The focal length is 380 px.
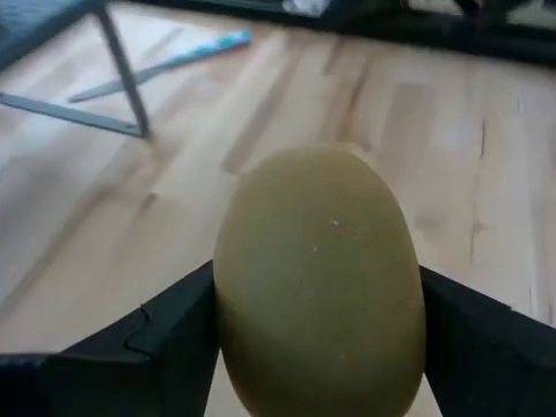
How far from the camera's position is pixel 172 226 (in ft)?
0.985

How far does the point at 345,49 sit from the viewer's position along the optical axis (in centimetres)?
47.2

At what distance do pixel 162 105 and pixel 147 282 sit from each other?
0.211m

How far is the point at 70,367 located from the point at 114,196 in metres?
0.307

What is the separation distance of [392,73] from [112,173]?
324 mm

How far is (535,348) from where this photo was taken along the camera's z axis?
60mm

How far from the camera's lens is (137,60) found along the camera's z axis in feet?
1.506

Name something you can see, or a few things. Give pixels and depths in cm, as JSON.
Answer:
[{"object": "brown-green kiwi", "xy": [317, 278], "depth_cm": 7.6}]

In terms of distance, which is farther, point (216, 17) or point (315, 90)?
point (216, 17)

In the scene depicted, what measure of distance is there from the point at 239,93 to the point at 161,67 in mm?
110

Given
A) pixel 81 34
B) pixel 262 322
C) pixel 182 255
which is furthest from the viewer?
pixel 81 34

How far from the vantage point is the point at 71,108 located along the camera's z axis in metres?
0.400

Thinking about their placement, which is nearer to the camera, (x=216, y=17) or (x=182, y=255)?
(x=182, y=255)

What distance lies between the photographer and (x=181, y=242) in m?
0.290

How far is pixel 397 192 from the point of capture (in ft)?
1.051

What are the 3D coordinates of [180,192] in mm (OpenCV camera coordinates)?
(-84, -13, 323)

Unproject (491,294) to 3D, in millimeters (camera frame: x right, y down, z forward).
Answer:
(150, 60, 260)

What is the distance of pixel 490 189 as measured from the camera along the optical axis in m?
0.321
